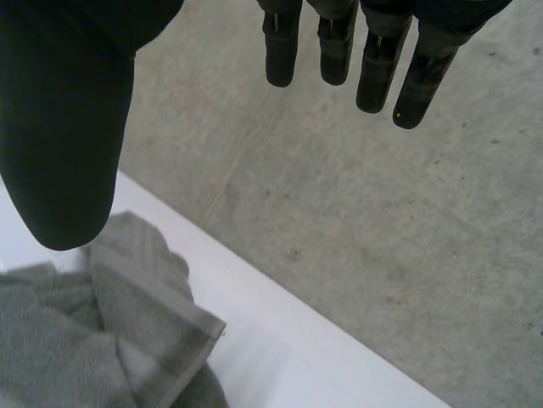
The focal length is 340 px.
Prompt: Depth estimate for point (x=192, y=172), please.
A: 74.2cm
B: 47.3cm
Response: A

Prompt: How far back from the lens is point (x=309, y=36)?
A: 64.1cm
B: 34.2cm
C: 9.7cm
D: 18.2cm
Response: A

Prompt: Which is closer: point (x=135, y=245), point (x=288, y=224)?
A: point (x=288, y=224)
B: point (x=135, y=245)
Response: B

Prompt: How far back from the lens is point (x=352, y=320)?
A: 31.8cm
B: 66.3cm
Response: B

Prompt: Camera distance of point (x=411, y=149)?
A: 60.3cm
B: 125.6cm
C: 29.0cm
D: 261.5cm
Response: A

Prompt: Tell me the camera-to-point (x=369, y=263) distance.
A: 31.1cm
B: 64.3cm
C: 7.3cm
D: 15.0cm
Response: B

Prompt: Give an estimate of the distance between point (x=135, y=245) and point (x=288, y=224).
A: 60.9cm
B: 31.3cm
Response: B

